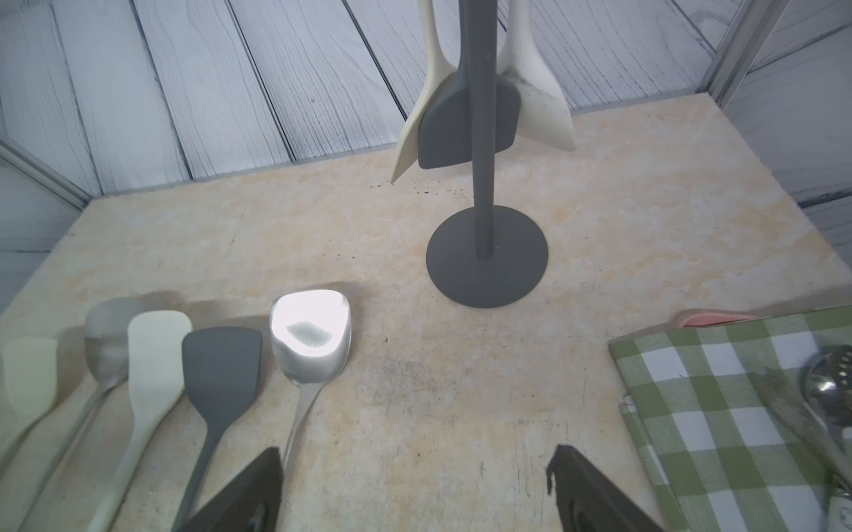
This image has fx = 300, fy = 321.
How far does the hand need to go straight ahead to be even with the grey spatula seen at x=445, y=124 in centimeters?
Answer: Close to 19.2 cm.
In this picture, the green checked cloth seen at x=735, y=473 is left of the gripper or right?
Answer: Right, judging by the image.
From the tips of the fingers, how far forward along the approach axis is the green checked cloth seen at x=735, y=473 in centimeters?
Answer: The green checked cloth seen at x=735, y=473 is 6.6 cm ahead.
How far apart sideways are the gripper tips and the grey spatula seen at x=445, y=124, and in what direction in centimeters?
Answer: Looks like 1.7 cm to the right.
